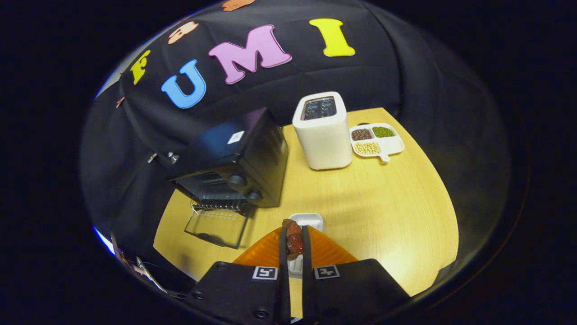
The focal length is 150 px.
[INFO] pixel of the black toaster oven: [238, 158]
[INFO] white divided tray (x, y): [392, 144]
[INFO] pixel [391, 168] distance from viewpoint: 12.3 inches
